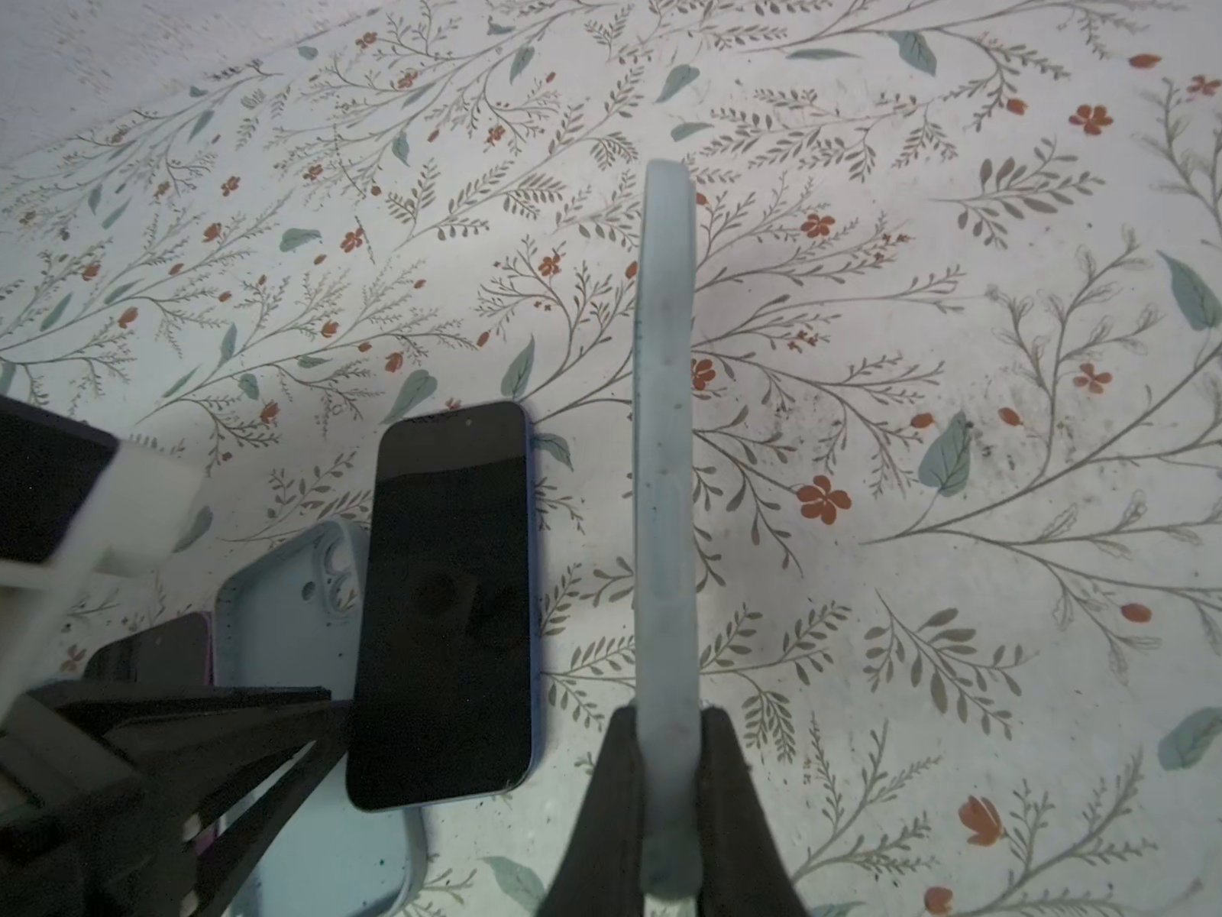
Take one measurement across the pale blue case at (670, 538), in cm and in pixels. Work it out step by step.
Actual size ≈ 1.0 cm
Edges: (635, 538), (693, 538)
Size in the image = 693 - 635 = 58 px
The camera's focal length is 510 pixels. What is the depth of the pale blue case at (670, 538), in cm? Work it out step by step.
Distance = focal length · actual size / size in the image = 510 · 1.0 / 58 = 8.8 cm
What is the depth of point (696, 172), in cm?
27.5
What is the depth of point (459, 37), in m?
0.37
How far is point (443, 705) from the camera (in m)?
0.20
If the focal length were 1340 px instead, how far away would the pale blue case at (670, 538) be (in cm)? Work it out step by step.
Distance = focal length · actual size / size in the image = 1340 · 1.0 / 58 = 23.1 cm
